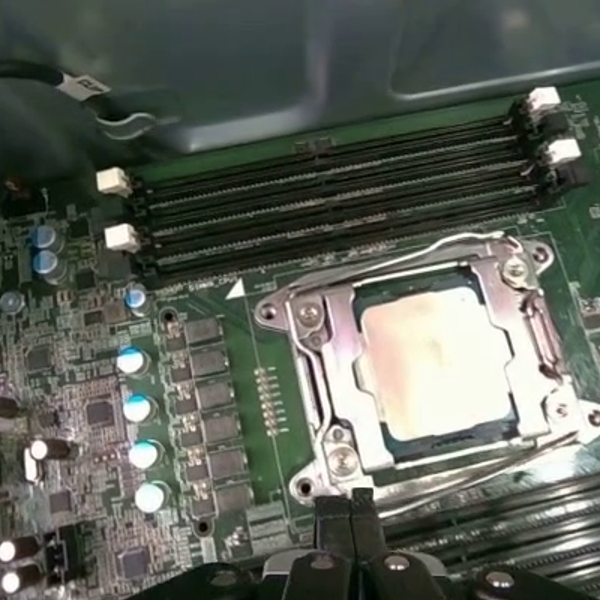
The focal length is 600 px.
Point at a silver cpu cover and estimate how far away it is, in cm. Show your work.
Location: (428, 350)
Opposite edges: (397, 258), (457, 481)
Span in pixels = √((457 − 397)² + (481 − 258)²) = 231 px
Actual span ≈ 7.3 cm
Depth = focal length × actual span / span in pixels = 600 × 7.3 / 231 = 19.0 cm
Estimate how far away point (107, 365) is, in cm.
18.9
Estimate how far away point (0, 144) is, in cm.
18.2
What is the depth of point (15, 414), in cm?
18.4
